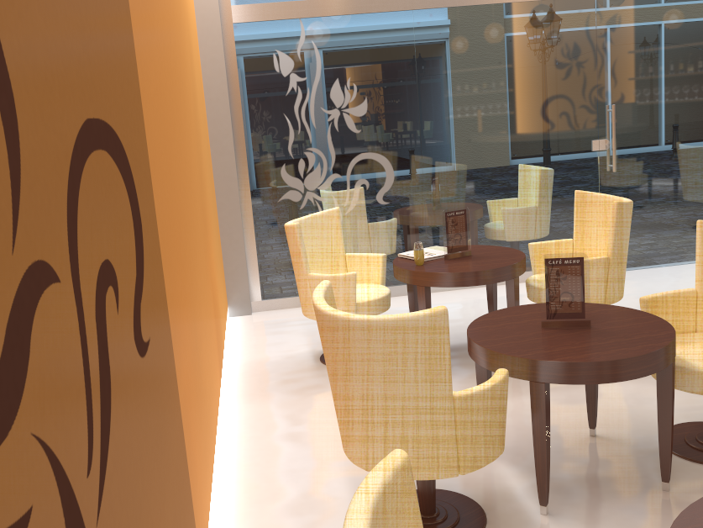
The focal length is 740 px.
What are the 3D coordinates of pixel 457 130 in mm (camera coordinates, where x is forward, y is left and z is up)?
(6619, -938, 1182)

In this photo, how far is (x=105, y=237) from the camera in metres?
1.54

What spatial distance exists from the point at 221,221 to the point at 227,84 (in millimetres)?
1158

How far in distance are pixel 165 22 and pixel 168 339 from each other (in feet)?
5.62

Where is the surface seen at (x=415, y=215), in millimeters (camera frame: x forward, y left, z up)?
(6716, -573, 435)

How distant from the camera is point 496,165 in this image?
673 cm

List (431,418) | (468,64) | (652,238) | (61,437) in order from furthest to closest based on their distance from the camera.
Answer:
(652,238), (468,64), (431,418), (61,437)

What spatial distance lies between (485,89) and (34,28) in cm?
580

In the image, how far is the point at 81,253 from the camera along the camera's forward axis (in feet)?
4.33

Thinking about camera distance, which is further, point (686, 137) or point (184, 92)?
point (686, 137)

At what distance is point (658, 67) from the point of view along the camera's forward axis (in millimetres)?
6769

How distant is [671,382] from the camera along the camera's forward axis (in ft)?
10.2

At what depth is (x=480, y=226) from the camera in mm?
6821

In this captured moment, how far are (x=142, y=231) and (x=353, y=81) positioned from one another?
15.2 ft

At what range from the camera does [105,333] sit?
145 centimetres

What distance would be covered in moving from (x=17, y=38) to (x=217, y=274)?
4.50 m

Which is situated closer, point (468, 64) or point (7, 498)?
point (7, 498)

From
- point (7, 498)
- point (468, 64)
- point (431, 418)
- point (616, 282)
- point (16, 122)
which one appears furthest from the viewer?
point (468, 64)

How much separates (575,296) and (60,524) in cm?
267

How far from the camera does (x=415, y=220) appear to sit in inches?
265

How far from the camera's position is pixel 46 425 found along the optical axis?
3.34ft

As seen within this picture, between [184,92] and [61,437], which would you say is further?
[184,92]

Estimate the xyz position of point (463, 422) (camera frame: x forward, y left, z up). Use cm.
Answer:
(271, -40, -57)
